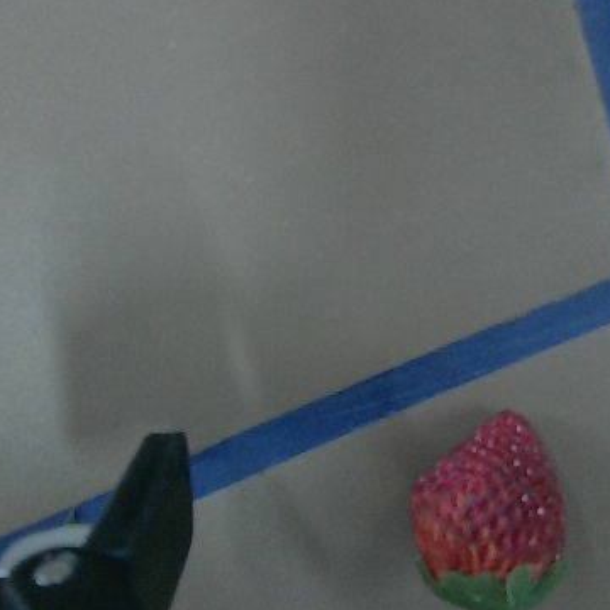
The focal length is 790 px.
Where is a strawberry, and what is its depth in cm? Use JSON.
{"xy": [485, 509], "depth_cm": 14.9}
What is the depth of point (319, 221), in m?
0.160
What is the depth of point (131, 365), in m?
0.157
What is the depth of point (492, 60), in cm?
16.2
